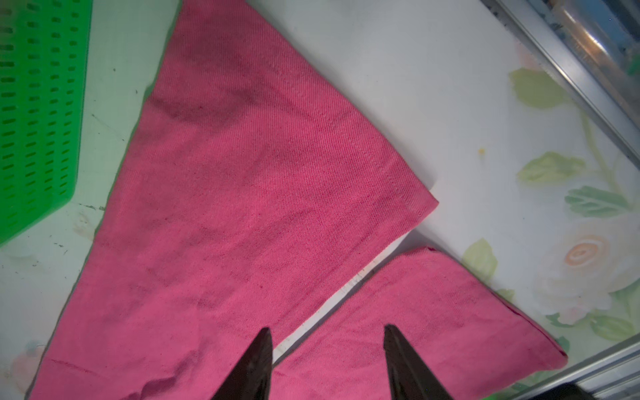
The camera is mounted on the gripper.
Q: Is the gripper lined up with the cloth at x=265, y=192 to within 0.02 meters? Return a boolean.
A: False
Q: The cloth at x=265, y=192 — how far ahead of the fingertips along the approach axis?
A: Estimated 4.3 inches.
